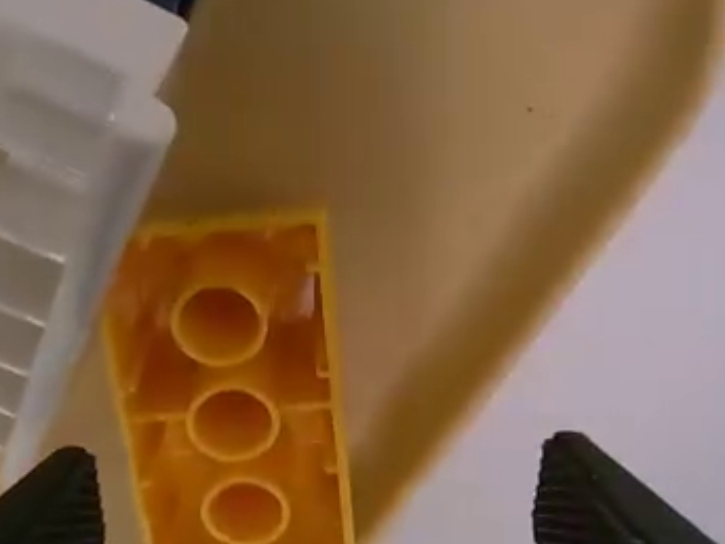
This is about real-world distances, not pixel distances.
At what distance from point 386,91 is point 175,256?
40 mm

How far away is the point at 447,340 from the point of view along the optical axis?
0.143 meters

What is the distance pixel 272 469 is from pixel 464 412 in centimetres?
3.7

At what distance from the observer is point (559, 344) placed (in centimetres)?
14.7

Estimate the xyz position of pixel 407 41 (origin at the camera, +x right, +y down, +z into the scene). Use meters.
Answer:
(0.007, -0.034, 0.120)

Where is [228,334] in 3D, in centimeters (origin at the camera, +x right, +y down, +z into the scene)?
(-1.9, 0.9, 12.0)

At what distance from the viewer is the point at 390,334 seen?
138 millimetres

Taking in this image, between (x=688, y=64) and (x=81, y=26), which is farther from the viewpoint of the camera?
(x=688, y=64)

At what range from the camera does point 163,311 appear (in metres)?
0.123

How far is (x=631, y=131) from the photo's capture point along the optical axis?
0.128m

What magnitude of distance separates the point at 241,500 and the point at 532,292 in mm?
58

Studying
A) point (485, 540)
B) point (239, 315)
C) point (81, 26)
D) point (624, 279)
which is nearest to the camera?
point (81, 26)

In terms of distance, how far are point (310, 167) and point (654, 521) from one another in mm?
73

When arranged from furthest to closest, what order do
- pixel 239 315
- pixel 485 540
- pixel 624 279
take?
pixel 485 540 > pixel 624 279 > pixel 239 315

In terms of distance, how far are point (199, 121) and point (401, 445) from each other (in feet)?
0.226

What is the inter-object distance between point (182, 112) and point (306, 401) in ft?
0.156

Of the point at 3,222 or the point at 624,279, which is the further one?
the point at 624,279

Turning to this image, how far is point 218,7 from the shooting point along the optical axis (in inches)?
4.63

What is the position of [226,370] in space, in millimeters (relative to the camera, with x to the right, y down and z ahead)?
(-20, 14, 122)

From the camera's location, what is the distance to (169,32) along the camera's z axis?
7.0cm

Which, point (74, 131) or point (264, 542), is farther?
point (264, 542)

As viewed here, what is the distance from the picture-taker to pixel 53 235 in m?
0.083

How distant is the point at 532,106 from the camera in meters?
0.124
